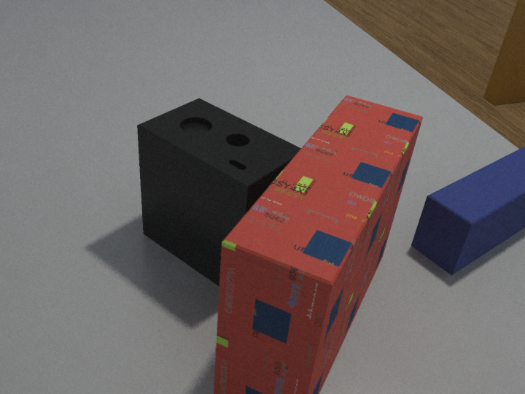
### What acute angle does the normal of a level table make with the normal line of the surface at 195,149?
approx. 0°

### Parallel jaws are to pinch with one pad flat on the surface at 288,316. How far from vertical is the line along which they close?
approx. 90°

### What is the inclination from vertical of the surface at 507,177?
approx. 90°

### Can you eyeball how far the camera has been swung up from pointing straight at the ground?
approx. 53°

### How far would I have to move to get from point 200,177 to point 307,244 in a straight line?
approx. 9 centimetres

